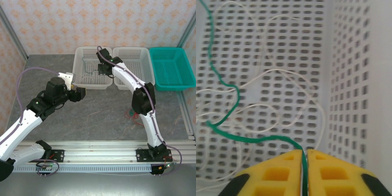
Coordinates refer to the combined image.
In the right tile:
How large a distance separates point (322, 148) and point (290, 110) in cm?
6.0

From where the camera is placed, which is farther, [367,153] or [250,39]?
[250,39]

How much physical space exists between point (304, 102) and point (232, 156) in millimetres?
115

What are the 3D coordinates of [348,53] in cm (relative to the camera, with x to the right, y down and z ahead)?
(5.1, -4.2, 14.5)

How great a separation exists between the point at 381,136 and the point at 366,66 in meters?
0.049

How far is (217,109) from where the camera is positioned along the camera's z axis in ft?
0.715

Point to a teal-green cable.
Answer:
(224, 84)

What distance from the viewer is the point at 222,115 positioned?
0.216m

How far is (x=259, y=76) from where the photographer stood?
21.5 centimetres

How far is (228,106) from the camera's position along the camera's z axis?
216mm

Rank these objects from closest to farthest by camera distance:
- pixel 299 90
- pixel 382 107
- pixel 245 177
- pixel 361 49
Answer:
pixel 245 177, pixel 382 107, pixel 361 49, pixel 299 90

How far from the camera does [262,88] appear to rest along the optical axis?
0.696ft

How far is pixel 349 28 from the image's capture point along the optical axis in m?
0.148

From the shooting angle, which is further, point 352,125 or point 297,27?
point 297,27

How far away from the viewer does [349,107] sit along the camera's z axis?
13.4 cm

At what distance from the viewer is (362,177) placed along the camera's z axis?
0.198 ft

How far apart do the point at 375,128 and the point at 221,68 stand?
207mm

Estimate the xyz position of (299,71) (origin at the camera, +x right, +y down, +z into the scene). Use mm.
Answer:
(7, -34, 207)
